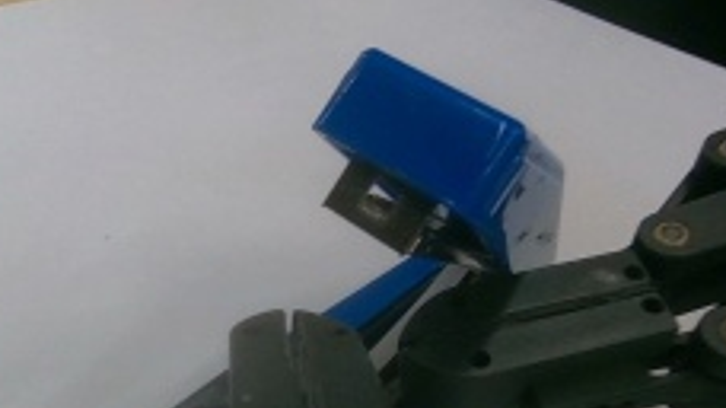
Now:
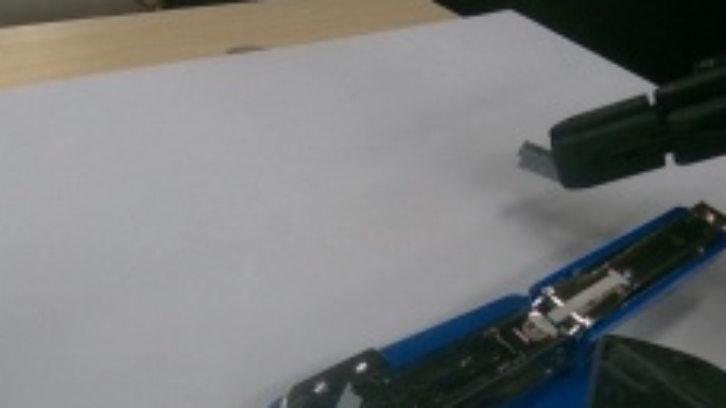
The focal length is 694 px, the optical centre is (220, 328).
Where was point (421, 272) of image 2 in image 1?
[312, 233]
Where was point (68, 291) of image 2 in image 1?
out of view
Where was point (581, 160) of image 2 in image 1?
moved
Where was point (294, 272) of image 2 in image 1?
[150, 255]
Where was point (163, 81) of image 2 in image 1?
out of view
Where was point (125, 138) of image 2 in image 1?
out of view
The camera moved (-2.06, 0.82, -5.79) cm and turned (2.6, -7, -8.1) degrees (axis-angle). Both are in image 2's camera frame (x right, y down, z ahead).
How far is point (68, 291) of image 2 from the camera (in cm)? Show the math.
In image 1: out of view, so can't triangulate
Estimated depth ≈ 22.9 cm
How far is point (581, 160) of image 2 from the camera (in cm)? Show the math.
In image 1: it moved, so can't triangulate
Estimated depth ≈ 29.0 cm
